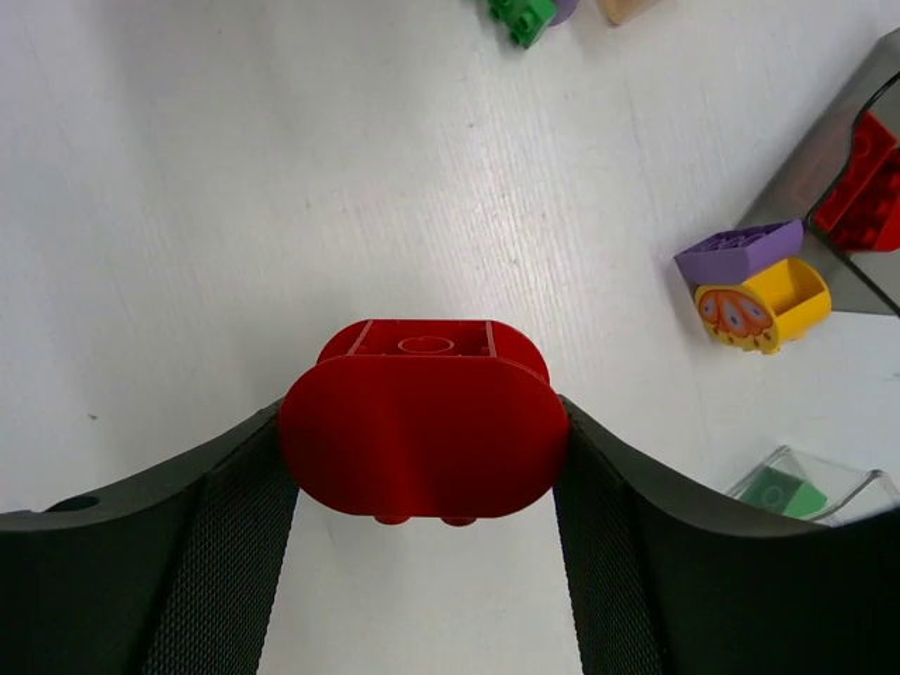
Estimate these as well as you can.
[request] First claim: the rounded red lego at (416, 418) is nearer the camera than the purple brick at (726, 259). Second claim: the purple brick at (726, 259) is nearer the camera than the rounded red lego at (416, 418). Which is false, the second claim or the first claim?
[reply] The second claim.
[request] Suppose a leash fixed at the camera lets a toy go as far as the rounded red lego at (416, 418) at most. Could the toy get to the purple brick at (726, 259)?
[reply] No.
[request] With a barrier placed midway between the rounded red lego at (416, 418) and the purple brick at (726, 259), which side of it in the image, right or left, would the arm reach to grab the rounded red lego at (416, 418)?
[reply] Left.
[request] Does a rightward nudge carry the purple brick at (726, 259) away from the centre or toward the centre of the image?
[reply] Away from the centre.
[request] With y growing downward, would a filter keeping objects whose y is greater than the y of the rounded red lego at (416, 418) keep the purple brick at (726, 259)?
[reply] No.
